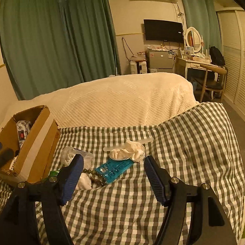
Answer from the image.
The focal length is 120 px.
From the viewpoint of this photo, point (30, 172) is 203mm away.
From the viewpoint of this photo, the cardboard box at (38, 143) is 268mm away.
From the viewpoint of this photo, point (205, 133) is 234mm away.
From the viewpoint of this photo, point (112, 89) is 518mm away.
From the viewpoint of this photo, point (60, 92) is 633mm away.
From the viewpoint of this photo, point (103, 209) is 190mm away.
